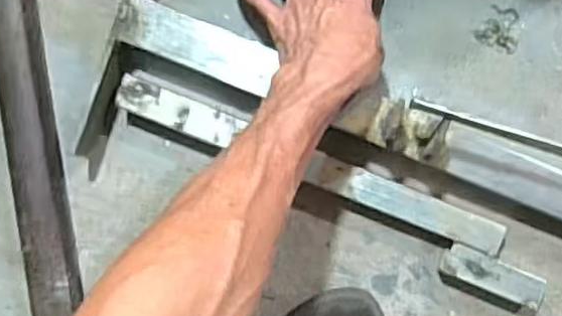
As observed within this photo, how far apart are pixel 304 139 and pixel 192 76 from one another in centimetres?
17.7

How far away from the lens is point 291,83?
1.487 feet

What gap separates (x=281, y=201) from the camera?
40.4cm

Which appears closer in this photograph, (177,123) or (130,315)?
(130,315)

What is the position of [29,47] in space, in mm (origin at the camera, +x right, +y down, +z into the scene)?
(-198, -87, 593)

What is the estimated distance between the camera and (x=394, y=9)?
0.584 m

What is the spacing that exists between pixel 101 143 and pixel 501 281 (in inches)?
14.69

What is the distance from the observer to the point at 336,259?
1.925 ft

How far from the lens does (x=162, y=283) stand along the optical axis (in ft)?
1.134

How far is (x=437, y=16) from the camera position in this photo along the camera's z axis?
0.580 metres

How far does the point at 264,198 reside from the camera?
39.4cm

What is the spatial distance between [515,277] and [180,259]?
0.316 metres

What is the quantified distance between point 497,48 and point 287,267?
278 mm

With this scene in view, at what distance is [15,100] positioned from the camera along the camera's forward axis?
23.10 inches

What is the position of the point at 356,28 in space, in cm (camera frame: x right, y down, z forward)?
(5.9, -9.6, 49.0)

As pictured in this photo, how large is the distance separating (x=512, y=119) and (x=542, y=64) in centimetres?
5.8

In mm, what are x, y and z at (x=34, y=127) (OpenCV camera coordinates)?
(-195, -22, 586)

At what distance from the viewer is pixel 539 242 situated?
1.860ft

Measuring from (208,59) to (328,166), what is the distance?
0.131 meters

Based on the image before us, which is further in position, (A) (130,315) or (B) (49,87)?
(B) (49,87)
